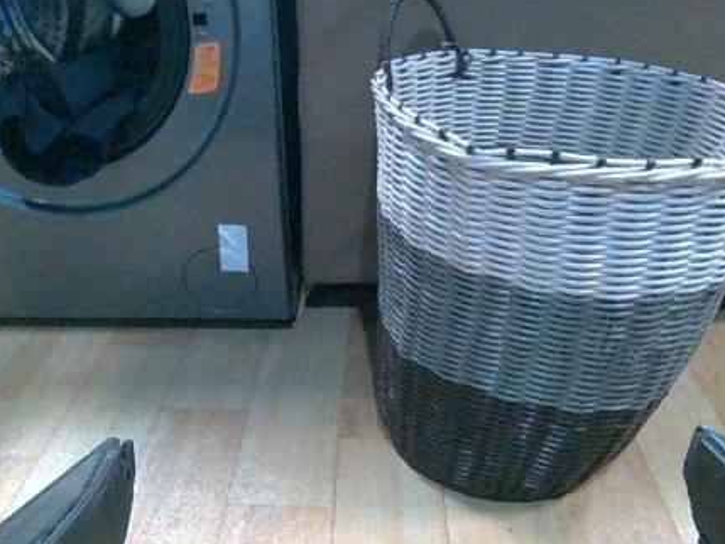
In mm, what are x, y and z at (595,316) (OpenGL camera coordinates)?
(216, -42, -630)

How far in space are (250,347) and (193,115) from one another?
36.5 cm

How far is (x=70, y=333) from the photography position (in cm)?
105.9

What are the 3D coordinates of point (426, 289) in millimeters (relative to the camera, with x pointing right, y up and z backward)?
(67, -19, -710)

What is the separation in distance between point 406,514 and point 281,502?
0.485 feet

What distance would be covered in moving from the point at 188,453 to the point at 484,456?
0.375 meters

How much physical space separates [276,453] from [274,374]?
0.160m

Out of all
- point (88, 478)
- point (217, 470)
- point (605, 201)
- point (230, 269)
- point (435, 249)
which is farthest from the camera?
point (230, 269)

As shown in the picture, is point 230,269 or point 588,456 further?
point 230,269

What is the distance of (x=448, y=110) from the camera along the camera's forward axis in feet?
2.835

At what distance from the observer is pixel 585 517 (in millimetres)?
777

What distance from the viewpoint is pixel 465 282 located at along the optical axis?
2.170ft

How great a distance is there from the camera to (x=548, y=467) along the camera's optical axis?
733 millimetres

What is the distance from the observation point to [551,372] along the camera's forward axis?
2.193ft

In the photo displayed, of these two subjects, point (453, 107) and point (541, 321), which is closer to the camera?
point (541, 321)

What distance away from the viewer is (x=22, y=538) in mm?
76

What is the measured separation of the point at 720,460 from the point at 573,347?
1.900 feet

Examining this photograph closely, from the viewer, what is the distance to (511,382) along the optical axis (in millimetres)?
685

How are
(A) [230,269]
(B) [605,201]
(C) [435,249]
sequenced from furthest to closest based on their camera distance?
(A) [230,269], (C) [435,249], (B) [605,201]

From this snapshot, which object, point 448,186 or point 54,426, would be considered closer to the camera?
point 448,186

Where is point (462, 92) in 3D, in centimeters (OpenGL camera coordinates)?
(12.5, 22.7, -86.6)

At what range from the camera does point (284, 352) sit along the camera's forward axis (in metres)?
1.034

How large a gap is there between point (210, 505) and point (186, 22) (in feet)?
1.920
